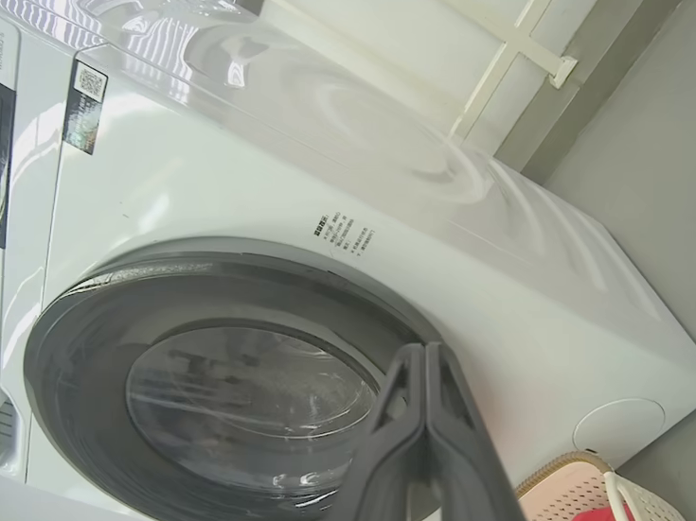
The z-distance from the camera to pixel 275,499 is 0.622 meters.
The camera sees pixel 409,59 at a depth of 1.291 meters.
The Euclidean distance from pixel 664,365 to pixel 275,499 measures 0.524 meters.
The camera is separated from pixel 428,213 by 0.451 meters.
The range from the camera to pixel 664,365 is 0.446 meters.
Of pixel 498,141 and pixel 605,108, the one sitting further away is pixel 498,141.
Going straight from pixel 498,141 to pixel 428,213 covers 1.038 meters.
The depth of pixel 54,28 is 0.387 meters.
